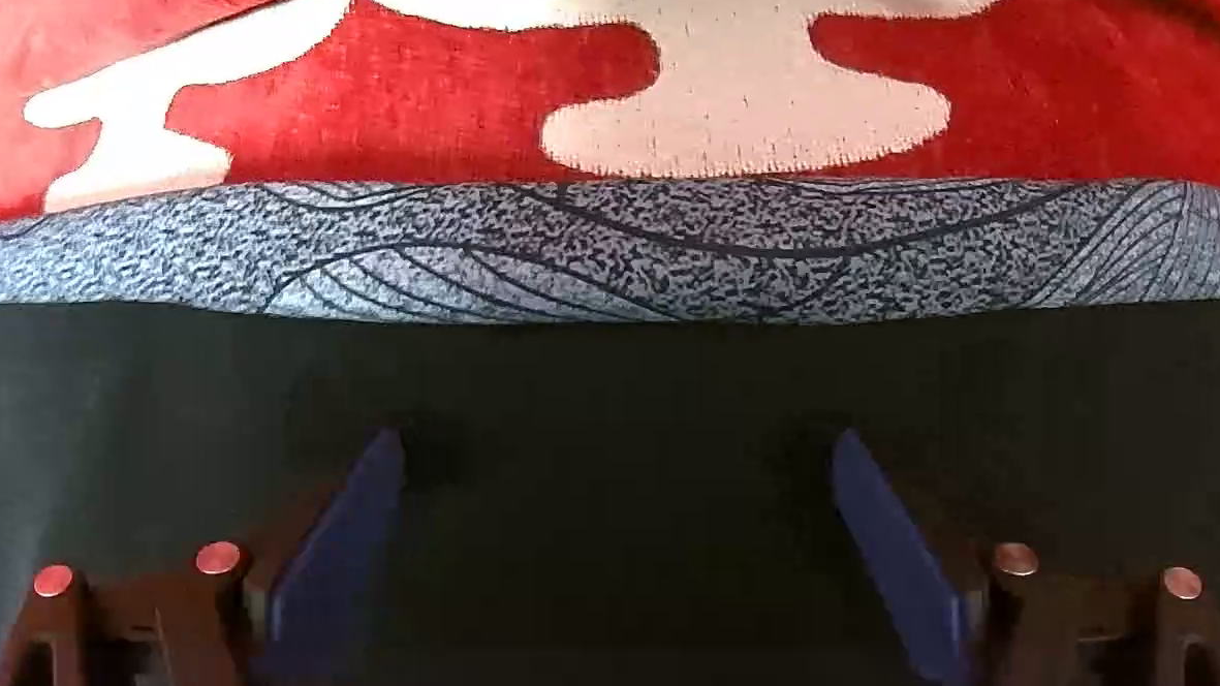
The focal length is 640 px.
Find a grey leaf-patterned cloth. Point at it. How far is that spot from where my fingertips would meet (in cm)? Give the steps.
Where the fingertips would meet: pixel (615, 421), depth ≈ 13.1 cm
Grey leaf-patterned cloth: pixel (631, 251), depth ≈ 12.1 cm
Ahead = object depth - fingertip depth = 12.1 - 13.1 = -1.0 cm
Right of the fingertips ≈ 0.3 cm
Down from the fingertips ≈ -3.5 cm
Total distance = √(ahead² + right² + down²) = √((-1.0)² + 0.3² + (-3.5)²) = 3.7 cm
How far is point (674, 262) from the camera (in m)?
0.120
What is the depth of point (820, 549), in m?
0.109
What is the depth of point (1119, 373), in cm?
11.1
